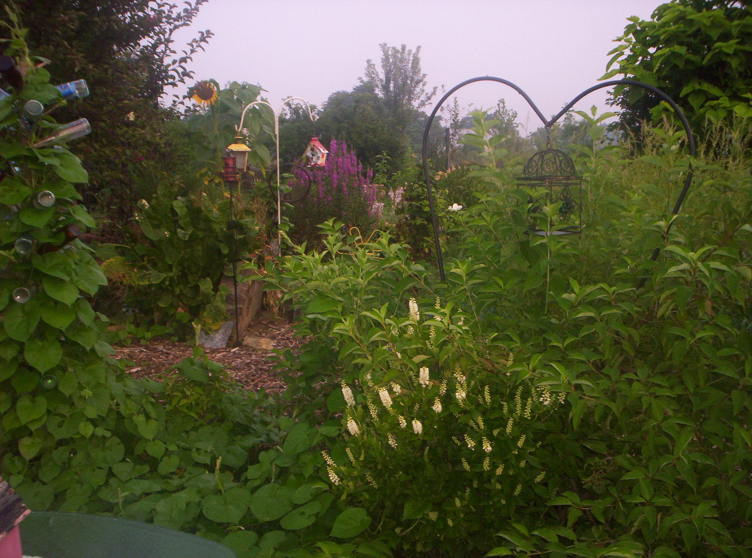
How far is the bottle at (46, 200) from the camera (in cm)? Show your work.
Edges: (33, 200), (56, 199)
Real span ~ 9.0 cm
Apparent span = sqrt((56 - 33)**2 + (200 - 199)**2) = 23 px
Focal length ~ 800 px
Depth = focal length * real span / apparent span = 800 * 9.0 / 23 = 313.0 cm
